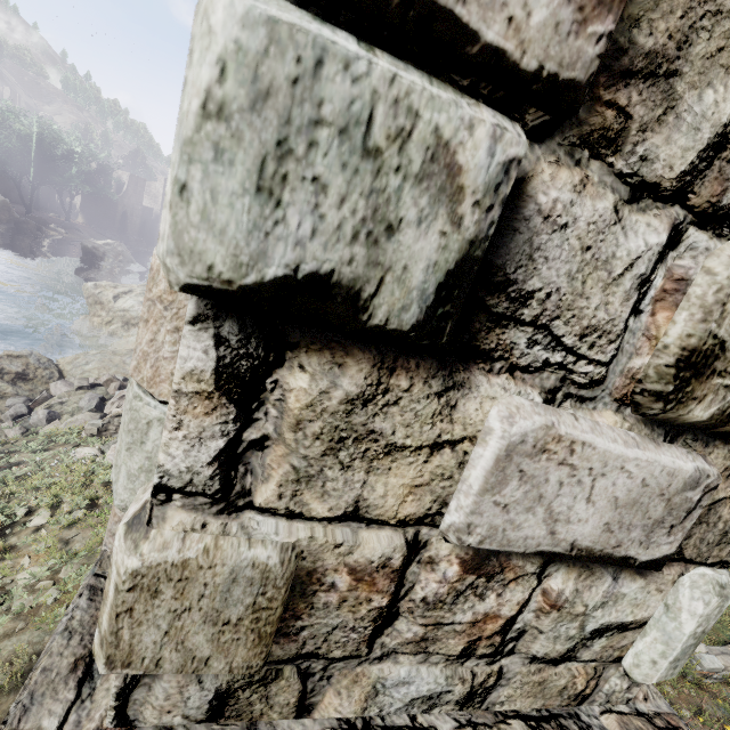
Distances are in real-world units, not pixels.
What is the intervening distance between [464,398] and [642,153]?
802mm

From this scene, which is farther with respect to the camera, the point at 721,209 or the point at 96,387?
the point at 96,387

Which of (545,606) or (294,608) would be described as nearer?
(294,608)

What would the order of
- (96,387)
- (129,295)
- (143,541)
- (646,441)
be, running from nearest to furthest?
(143,541) < (646,441) < (96,387) < (129,295)

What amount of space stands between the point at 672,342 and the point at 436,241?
899 millimetres

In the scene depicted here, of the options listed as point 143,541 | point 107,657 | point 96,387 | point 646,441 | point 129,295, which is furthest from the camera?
point 129,295

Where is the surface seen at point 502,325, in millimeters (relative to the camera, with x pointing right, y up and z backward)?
(395, 113, -1048)

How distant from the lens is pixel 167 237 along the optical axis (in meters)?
0.72

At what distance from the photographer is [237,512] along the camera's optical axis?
3.51ft

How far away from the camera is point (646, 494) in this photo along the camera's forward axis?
4.33 ft

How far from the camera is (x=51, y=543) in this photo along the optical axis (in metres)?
4.55

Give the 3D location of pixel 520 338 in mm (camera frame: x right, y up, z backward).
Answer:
(458, 79, -1073)

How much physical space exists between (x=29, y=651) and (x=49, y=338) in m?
16.2

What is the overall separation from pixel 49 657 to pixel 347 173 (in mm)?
1978

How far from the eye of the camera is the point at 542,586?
58.1 inches

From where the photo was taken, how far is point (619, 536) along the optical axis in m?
1.37

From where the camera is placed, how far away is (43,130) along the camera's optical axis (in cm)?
4209

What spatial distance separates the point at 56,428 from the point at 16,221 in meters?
43.5

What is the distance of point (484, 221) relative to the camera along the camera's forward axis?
86 centimetres

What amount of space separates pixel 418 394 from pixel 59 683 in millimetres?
1655

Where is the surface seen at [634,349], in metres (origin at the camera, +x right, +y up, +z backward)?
(0.87, 0.05, -1.17)

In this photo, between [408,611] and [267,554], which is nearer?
[267,554]

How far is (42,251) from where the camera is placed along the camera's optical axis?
36969 mm
